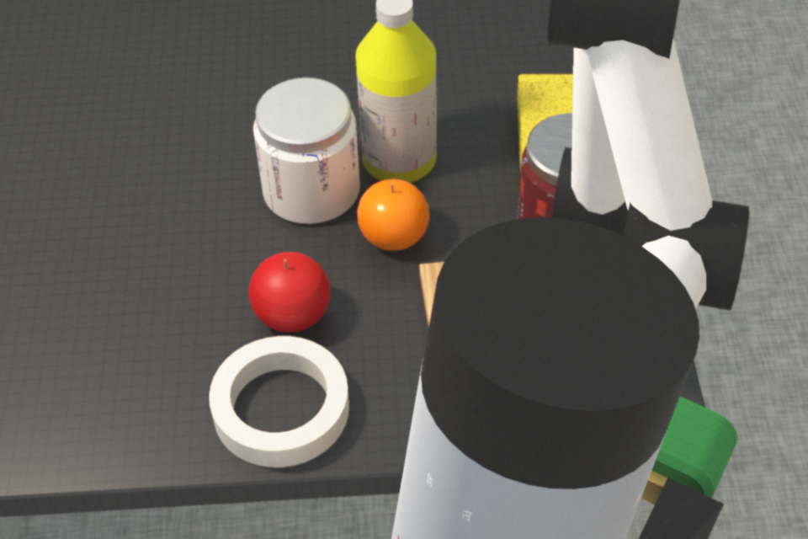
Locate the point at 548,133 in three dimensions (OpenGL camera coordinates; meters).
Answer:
(0.117, 0.110, -1.073)

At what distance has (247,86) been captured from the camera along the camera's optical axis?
1293 millimetres

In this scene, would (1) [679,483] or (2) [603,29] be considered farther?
(2) [603,29]

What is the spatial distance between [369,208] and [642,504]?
107.2 cm

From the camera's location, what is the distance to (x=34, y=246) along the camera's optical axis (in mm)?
1166

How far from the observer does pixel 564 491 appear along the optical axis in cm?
43.4

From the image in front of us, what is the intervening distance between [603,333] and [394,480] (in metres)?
0.608

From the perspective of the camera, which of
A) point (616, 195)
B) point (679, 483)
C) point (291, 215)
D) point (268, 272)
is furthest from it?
point (291, 215)

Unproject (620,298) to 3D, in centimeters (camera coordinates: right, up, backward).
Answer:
(7.2, -1.0, -44.3)

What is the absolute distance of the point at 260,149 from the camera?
112.6 centimetres

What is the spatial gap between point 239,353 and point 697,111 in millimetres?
1715

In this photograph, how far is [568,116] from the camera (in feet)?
3.559

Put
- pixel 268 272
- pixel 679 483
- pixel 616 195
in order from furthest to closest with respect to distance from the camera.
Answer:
pixel 268 272
pixel 616 195
pixel 679 483

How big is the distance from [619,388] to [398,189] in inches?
28.40

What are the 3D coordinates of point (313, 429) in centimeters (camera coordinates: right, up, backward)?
(-6.9, -12.1, -101.0)

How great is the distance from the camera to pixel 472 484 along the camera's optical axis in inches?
17.51

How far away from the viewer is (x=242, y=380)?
105.8 centimetres

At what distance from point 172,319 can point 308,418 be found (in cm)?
15.5

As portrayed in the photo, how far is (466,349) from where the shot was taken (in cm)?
41.8

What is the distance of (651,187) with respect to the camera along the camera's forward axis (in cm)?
67.0

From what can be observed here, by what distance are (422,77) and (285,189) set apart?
15.2cm

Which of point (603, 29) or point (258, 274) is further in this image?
point (258, 274)
